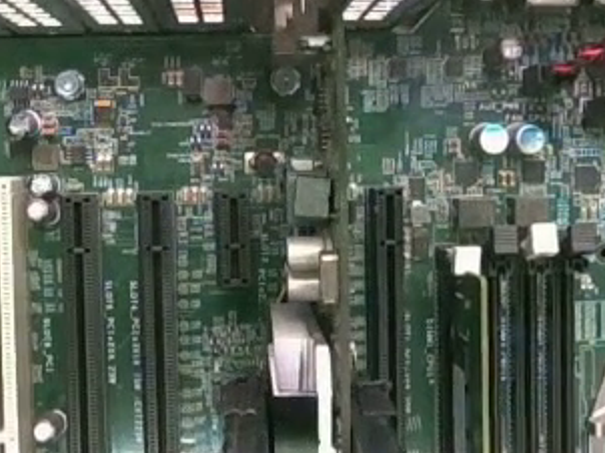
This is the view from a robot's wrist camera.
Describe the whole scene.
A green circuit board fills the view, covered in small electronic components and long dark slots. A card seen edge-on runs down near the middle, and a row of memory slots sits at the lower right. Metal vents line part of the top edge, and dark gripper parts show at the bottom.
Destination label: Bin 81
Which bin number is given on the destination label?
Bin 81
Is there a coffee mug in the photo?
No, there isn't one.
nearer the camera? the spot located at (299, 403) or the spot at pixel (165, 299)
The spot located at (299, 403)
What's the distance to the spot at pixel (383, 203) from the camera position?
21.3 centimeters
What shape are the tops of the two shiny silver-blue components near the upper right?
Round
